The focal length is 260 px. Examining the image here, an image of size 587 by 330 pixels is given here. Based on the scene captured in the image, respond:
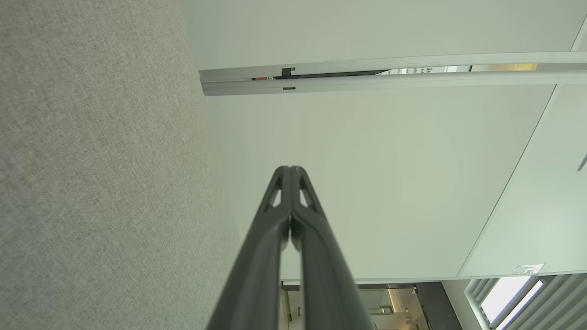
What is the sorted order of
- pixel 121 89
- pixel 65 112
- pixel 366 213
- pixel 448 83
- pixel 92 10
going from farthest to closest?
pixel 366 213 → pixel 448 83 → pixel 121 89 → pixel 92 10 → pixel 65 112

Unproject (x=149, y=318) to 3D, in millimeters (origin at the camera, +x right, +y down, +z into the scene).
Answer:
(-133, 143, 230)

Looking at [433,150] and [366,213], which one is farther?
[366,213]

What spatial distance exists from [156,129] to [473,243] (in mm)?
1230

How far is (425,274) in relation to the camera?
117.9cm

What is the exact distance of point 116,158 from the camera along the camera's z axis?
194mm

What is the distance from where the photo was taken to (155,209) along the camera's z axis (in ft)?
0.80

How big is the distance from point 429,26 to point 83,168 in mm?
735

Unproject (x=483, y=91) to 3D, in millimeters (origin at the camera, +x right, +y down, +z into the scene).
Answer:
(515, -200, 694)

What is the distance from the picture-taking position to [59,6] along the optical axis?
145 mm

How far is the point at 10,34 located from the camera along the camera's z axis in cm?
11.8

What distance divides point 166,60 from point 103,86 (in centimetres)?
10.8

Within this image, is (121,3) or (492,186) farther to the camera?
(492,186)

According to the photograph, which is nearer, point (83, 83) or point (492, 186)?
point (83, 83)

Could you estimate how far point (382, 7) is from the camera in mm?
597

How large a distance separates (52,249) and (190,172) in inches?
7.35

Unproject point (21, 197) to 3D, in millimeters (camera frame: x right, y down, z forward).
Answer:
(-146, 18, 125)

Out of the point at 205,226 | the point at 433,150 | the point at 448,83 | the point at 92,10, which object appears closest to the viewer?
the point at 92,10

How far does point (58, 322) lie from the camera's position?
5.66 inches

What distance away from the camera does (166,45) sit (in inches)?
10.70

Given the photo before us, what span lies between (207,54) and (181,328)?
629 mm

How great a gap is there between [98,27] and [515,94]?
0.91 meters

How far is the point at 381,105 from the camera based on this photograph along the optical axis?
73.6cm
